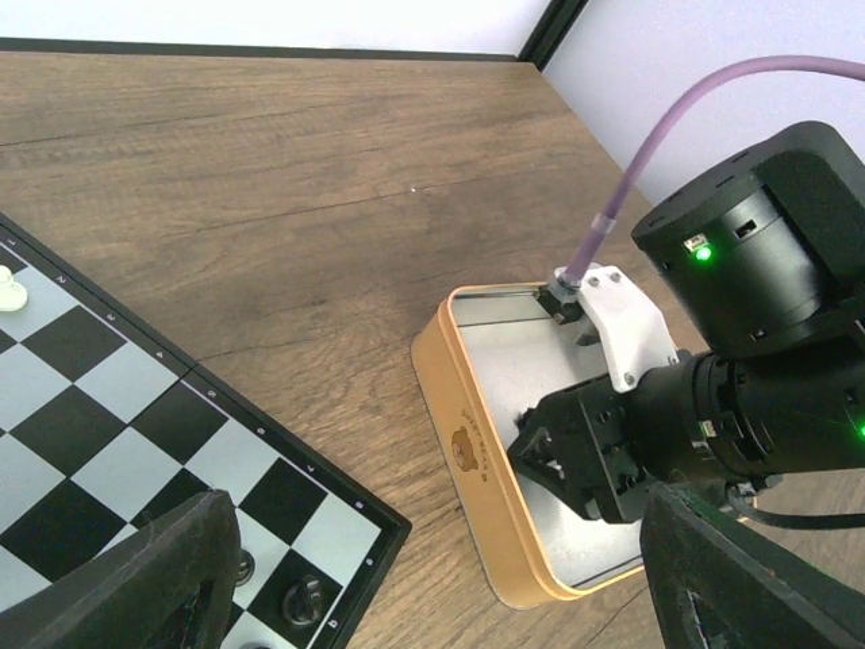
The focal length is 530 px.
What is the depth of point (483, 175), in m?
0.500
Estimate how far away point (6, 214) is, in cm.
29.2
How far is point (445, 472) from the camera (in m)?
0.322
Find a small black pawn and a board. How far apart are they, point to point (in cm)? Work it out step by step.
Small black pawn: pixel (304, 598), depth ≈ 23.8 cm
Board: pixel (118, 429), depth ≈ 24.5 cm
Gap across the image ≈ 11.6 cm
Depth gap = 24.5 - 23.8 = 0.7 cm
Total distance = √(gap across the image² + depth gap²) = √(11.6² + 0.7²) = 11.6 cm
